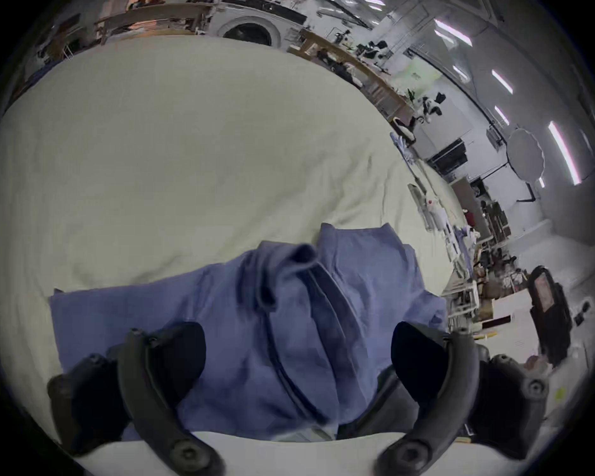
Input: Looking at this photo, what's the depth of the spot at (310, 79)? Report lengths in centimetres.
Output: 44.1 centimetres
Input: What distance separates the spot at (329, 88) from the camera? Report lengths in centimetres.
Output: 49.1 centimetres
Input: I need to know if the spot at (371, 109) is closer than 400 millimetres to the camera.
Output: no
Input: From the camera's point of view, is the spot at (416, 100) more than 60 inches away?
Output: yes
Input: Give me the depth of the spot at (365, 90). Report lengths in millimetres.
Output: 3197 millimetres
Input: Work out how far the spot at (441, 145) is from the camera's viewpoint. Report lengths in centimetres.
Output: 289.0 centimetres
